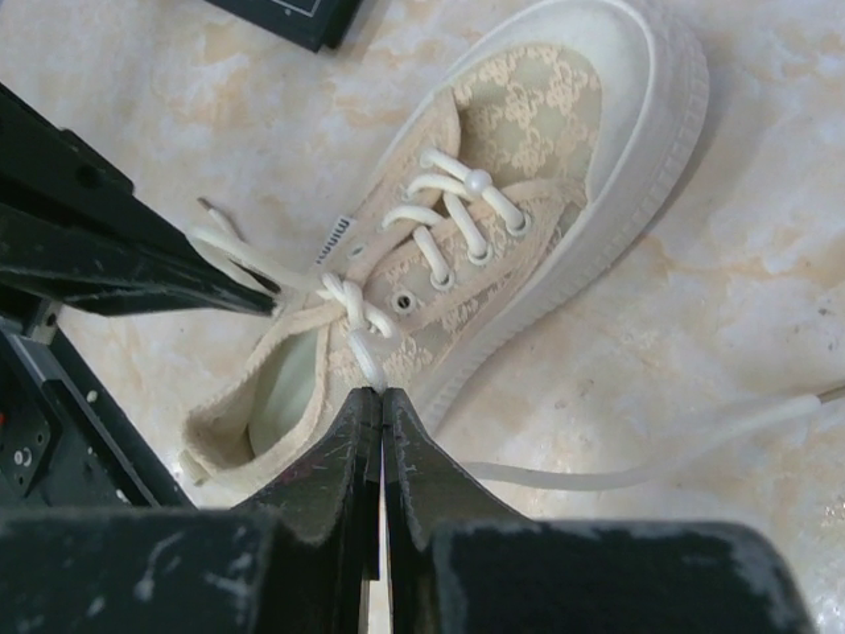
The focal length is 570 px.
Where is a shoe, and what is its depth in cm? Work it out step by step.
Position in the image: (534, 161)
Endpoints: (240, 372), (705, 74)
Size in pixels = √((705 − 240)² + (372 − 74)²) = 552 px
Actual size ≈ 20.0 cm
Depth = focal length × actual size / size in pixels = 570 × 20.0 / 552 = 20.7 cm
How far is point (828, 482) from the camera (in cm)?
18.6
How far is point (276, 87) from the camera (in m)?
0.333
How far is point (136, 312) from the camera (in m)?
0.246
